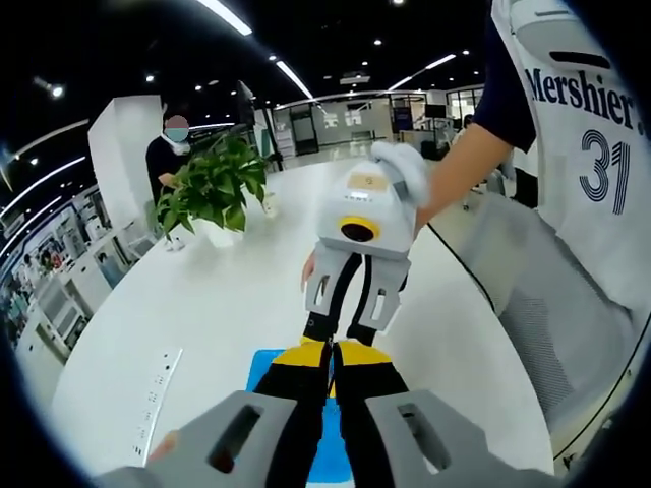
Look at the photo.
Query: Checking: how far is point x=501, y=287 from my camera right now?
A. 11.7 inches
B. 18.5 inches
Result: A
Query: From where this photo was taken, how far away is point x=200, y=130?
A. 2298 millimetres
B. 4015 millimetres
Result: B
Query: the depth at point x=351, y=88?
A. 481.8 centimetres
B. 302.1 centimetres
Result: A
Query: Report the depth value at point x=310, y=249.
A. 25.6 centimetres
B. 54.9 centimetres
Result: B
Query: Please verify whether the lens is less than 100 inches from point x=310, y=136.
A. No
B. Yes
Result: A
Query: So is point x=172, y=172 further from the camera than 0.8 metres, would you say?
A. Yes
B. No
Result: A
